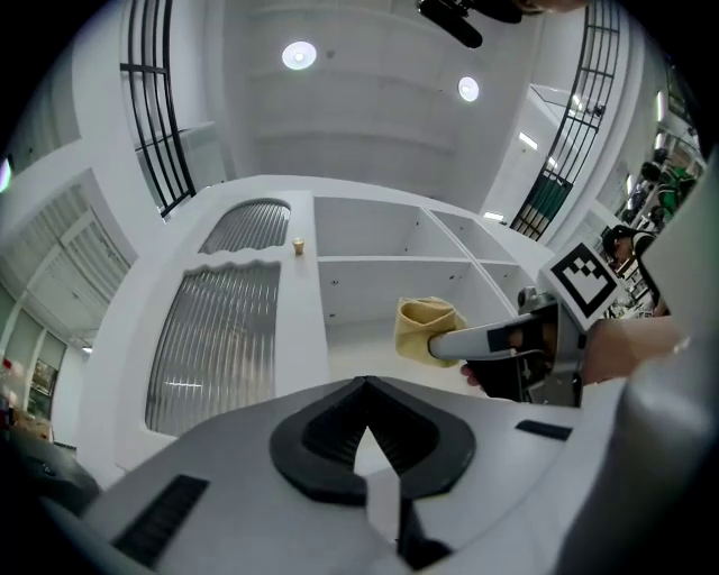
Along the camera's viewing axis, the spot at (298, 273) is 0.25 m out.
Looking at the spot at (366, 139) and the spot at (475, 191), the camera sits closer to the spot at (366, 139).
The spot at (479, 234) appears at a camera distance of 0.64 m.
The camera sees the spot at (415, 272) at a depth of 0.38 m.
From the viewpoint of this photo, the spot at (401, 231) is 0.65 m away.
